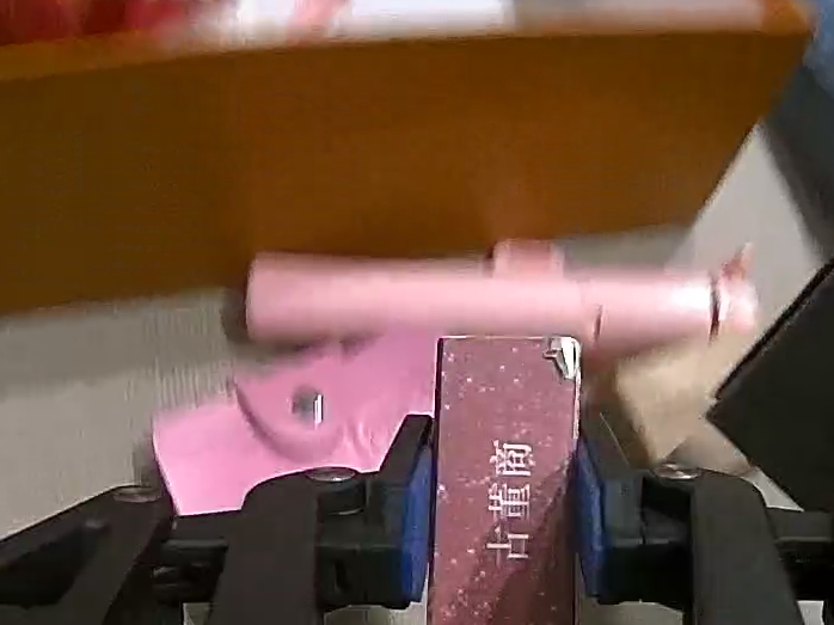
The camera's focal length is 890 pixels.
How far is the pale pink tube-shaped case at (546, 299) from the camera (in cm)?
31.2
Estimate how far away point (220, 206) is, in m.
0.277
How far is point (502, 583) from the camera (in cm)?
12.1
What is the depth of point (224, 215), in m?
0.282
